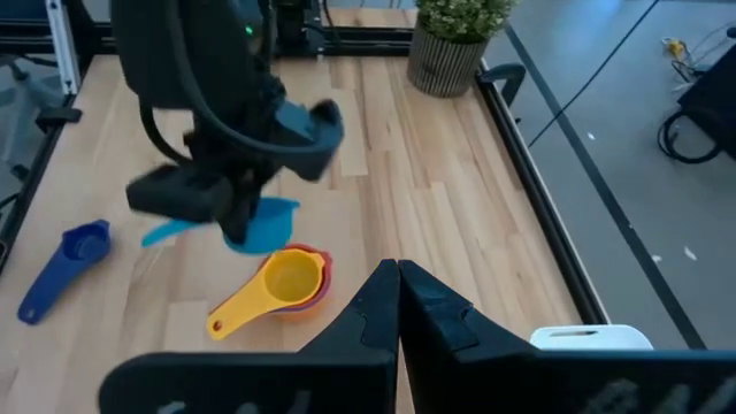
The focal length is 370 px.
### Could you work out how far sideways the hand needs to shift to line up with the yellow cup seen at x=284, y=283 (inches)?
left: 4.0

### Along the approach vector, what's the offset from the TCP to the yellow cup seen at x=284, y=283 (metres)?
0.276

